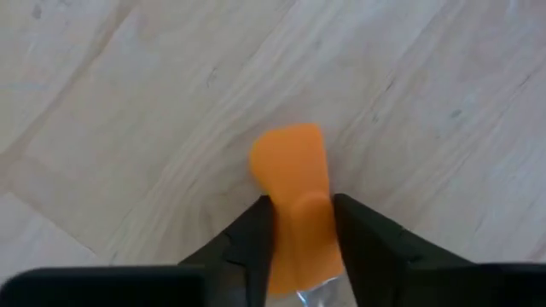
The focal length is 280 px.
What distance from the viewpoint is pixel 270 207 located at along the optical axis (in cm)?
9.3

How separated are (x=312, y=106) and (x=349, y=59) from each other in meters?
0.021

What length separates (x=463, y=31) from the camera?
99mm

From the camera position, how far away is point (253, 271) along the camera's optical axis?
0.066m

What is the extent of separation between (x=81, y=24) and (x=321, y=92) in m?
0.086

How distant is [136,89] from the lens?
96 mm

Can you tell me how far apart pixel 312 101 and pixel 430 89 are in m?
0.044

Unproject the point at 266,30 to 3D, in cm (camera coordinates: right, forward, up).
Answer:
(-0.3, 9.6, 4.4)

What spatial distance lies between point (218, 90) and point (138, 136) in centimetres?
3.3

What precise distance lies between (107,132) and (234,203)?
5.1 centimetres

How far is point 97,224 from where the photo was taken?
99 millimetres

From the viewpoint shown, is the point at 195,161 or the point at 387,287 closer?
the point at 387,287

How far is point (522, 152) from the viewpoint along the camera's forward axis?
0.340ft

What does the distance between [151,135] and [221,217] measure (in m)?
0.039

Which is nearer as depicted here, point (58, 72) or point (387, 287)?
point (387, 287)

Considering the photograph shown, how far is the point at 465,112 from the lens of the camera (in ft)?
0.333

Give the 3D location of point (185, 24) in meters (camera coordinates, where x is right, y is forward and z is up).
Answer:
(-0.031, 0.095, 0.046)

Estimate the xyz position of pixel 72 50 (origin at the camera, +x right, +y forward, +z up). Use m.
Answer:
(-0.070, 0.094, 0.036)

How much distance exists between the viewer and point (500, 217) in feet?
0.345

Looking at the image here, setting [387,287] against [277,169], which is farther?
[277,169]

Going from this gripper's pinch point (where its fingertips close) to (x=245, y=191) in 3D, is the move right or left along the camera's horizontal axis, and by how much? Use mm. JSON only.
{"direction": "left", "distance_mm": 21}

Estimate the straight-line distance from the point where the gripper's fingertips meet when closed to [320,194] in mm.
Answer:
19

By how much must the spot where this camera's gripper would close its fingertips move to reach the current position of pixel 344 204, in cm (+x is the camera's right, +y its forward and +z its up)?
(1.3, -1.5, 0.3)

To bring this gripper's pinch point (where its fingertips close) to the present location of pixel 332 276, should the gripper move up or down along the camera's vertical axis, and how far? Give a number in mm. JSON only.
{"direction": "down", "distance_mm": 24}

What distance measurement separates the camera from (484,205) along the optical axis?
0.343 ft
